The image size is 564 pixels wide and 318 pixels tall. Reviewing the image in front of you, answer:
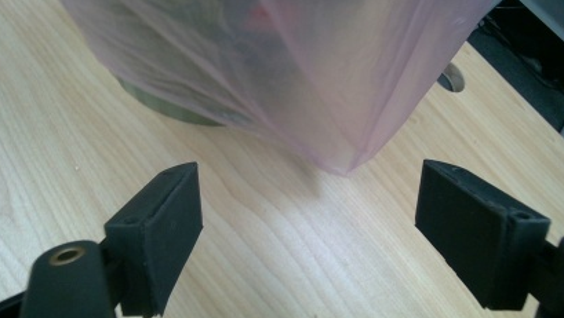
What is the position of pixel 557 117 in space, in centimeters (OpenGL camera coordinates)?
(145.7, 21.9, -155.9)

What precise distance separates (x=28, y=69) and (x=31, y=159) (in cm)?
6.6

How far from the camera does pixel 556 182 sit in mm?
319

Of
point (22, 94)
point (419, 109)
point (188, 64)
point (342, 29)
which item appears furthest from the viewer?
point (419, 109)

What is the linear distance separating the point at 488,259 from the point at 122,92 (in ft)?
0.744

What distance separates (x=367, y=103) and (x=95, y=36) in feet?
0.499

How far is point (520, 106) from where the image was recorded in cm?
35.8

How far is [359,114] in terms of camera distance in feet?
0.492

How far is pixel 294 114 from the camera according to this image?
6.18 inches

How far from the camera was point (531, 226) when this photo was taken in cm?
6.1

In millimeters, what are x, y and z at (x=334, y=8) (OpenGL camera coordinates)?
(18, 52, -102)

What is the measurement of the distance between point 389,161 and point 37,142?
255 mm

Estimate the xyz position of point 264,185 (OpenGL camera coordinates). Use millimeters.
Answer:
(-13, -19, -215)

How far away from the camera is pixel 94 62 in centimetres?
21.4

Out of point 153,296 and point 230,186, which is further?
point 230,186

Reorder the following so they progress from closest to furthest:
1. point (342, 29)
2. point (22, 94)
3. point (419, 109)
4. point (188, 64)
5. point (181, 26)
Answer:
1. point (342, 29)
2. point (181, 26)
3. point (188, 64)
4. point (22, 94)
5. point (419, 109)

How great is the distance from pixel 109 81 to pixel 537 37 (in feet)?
7.094

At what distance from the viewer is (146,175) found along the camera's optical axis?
0.193 meters

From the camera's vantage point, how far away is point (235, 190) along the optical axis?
0.678 feet

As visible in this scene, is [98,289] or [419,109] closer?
[98,289]

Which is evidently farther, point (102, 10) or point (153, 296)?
point (102, 10)

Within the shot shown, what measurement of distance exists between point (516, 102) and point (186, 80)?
39.0 cm

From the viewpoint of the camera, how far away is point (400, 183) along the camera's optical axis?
0.832 feet
